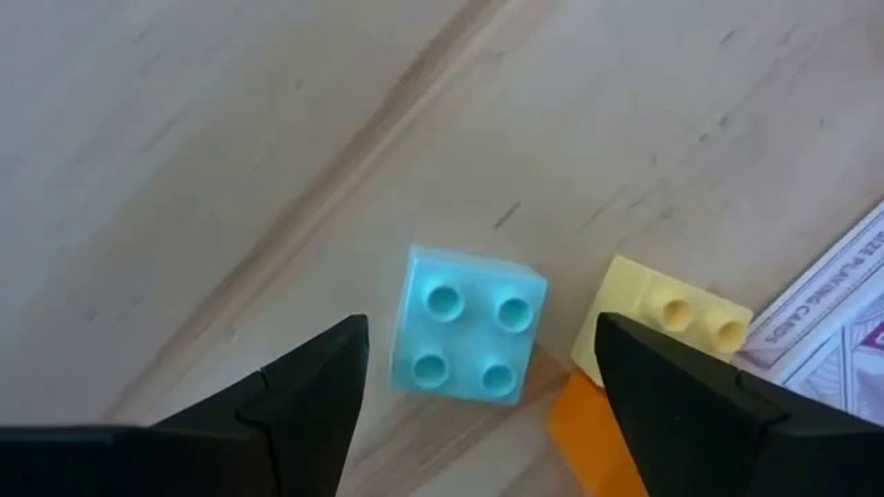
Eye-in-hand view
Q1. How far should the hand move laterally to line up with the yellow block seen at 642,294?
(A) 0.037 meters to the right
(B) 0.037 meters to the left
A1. (A) 0.037 meters to the right

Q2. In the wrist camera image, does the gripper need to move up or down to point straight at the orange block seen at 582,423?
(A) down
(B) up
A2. (A) down

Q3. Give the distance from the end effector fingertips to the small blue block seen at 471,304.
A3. 0.012 meters

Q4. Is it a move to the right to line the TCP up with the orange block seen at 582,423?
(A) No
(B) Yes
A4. (B) Yes

